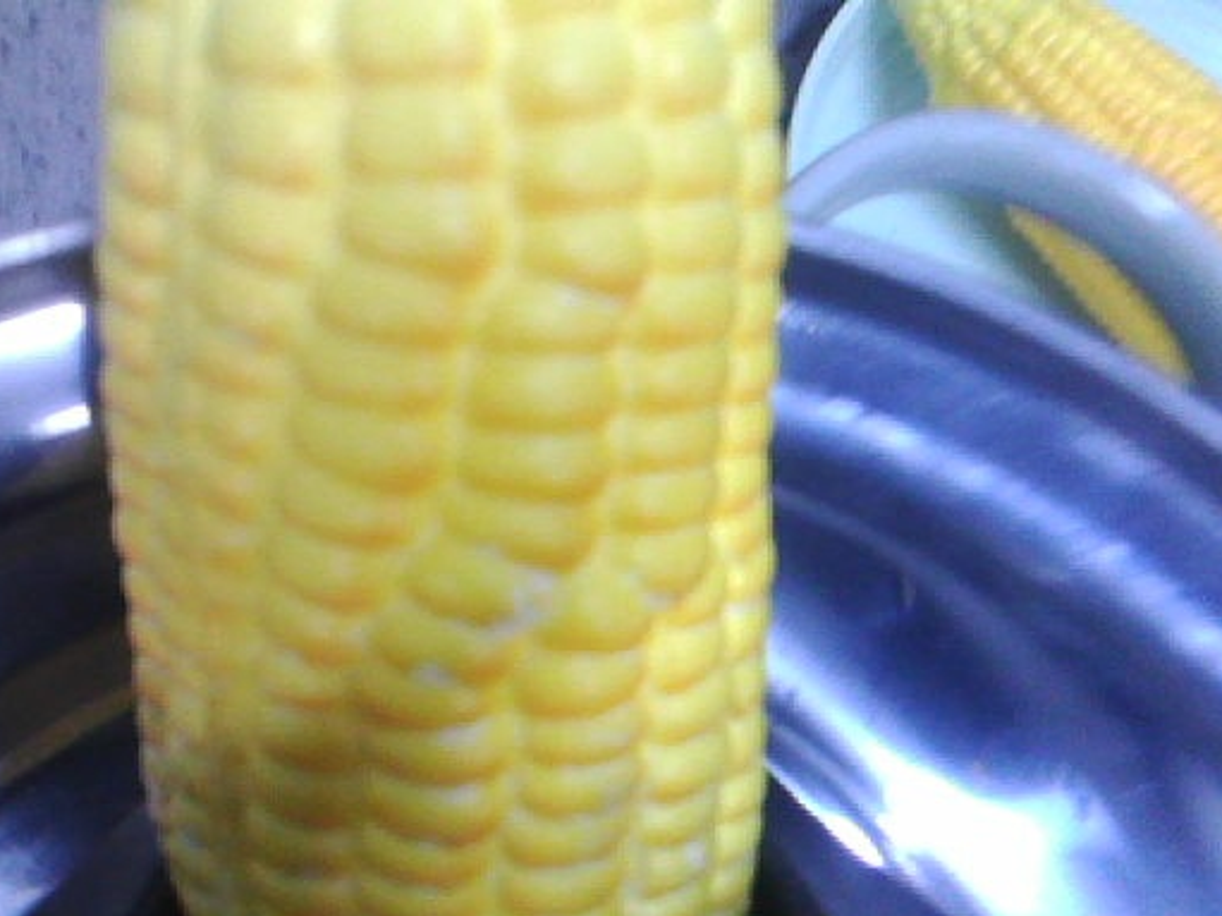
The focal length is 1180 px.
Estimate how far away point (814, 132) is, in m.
0.263
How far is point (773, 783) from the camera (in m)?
0.100
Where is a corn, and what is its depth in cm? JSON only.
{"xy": [441, 257], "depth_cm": 6.8}
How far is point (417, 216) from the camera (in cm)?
6.7
